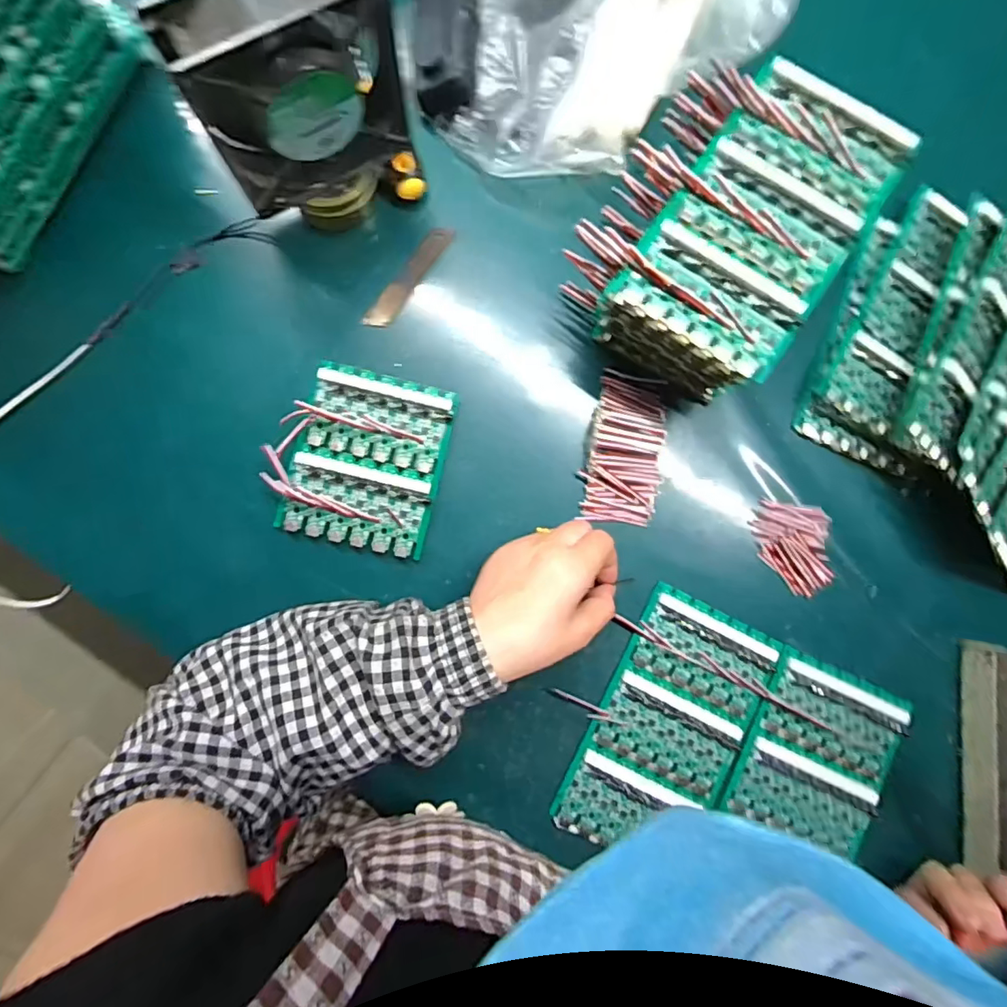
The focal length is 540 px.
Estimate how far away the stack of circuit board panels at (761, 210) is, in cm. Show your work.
Edge pixels: (828, 84), (630, 370)
Actual span ≈ 23.6 cm
Span in the image = √((828 - 630)² + (370 - 84)²) = 348 px
Distance = focal length × actual span / span in the image = 540 × 23.6 / 348 = 36.6 cm
